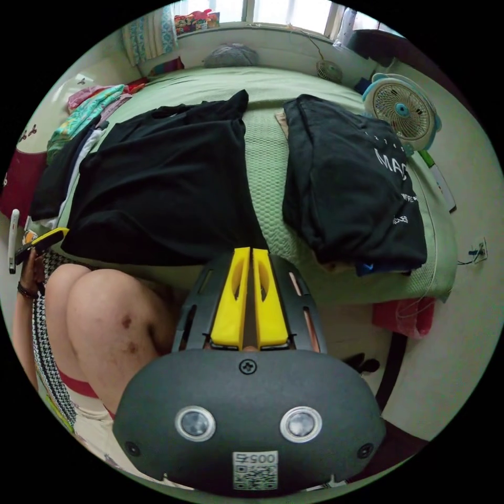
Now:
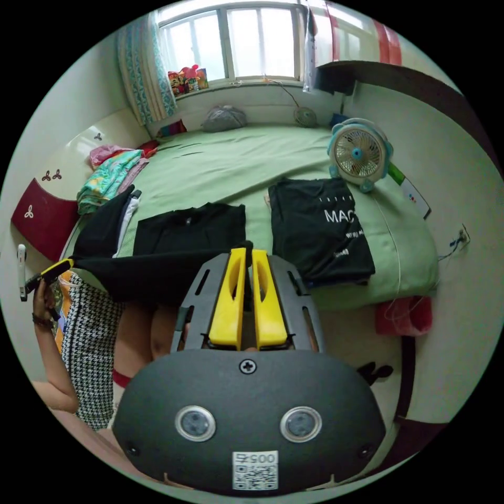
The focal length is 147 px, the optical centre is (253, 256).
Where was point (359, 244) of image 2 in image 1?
[414, 215]
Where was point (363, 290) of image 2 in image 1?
[401, 282]
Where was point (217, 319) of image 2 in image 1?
moved
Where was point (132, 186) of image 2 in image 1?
[98, 117]
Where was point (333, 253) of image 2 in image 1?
[393, 215]
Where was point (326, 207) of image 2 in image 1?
[376, 146]
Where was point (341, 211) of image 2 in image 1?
[394, 159]
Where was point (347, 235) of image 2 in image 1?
[403, 197]
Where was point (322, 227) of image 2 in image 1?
[377, 167]
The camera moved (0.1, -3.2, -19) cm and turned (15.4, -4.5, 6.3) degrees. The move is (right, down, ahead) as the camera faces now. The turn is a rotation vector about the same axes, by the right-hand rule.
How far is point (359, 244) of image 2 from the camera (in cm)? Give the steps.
Same point in image 1: (414, 215)
Lens distortion: too large to triangulate
Estimated depth ≈ 34.2 cm
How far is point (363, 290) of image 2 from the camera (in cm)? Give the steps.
Same point in image 1: (401, 282)
Lens distortion: too large to triangulate
Estimated depth ≈ 34.6 cm
